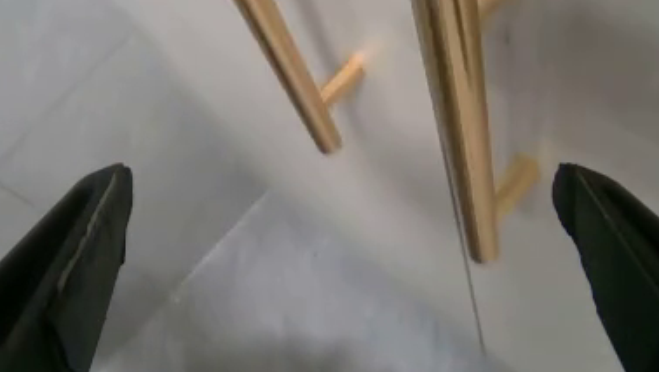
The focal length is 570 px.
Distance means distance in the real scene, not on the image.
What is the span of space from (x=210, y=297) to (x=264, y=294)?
0.320ft

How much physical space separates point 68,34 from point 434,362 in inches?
22.75

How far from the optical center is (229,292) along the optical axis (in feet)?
2.96

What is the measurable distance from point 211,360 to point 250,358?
0.07 meters

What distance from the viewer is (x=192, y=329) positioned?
0.91 m

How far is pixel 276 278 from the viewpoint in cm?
88.2

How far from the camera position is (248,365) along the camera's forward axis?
0.84 m

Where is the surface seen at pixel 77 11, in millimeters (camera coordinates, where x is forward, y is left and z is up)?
(523, 235, 163)

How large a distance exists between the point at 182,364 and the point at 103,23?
0.56 m

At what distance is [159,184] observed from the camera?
0.72 meters

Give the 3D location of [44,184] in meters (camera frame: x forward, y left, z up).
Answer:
(0.604, 0.309, 0.002)

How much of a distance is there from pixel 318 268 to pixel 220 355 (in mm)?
204

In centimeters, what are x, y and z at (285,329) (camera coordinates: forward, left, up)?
(84.3, 6.6, -21.3)

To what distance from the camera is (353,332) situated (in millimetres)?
802

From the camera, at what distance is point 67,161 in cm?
60.6

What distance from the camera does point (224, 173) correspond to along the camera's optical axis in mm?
781

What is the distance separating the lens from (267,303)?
2.863 ft
